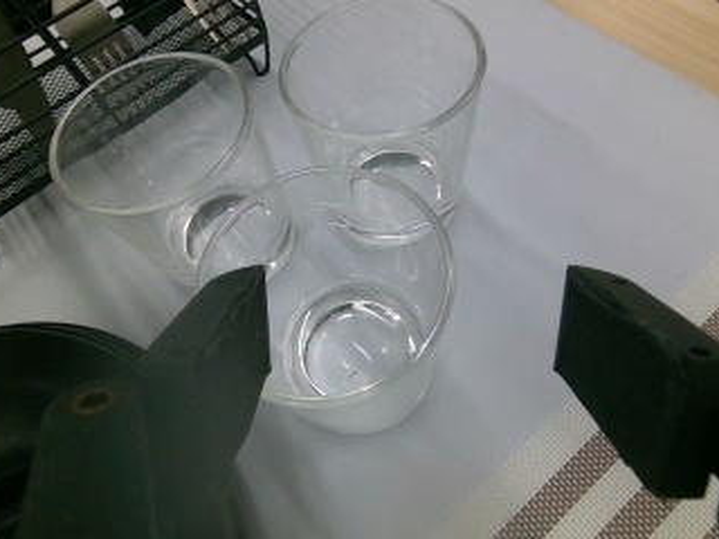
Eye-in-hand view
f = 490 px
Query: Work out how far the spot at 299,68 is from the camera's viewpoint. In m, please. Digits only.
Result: 0.185
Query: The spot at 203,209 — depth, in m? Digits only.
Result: 0.167
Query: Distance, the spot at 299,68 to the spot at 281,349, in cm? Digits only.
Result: 11.7
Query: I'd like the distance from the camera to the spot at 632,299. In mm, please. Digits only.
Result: 82
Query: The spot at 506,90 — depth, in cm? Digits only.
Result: 26.8
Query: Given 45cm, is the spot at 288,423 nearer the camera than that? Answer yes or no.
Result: Yes
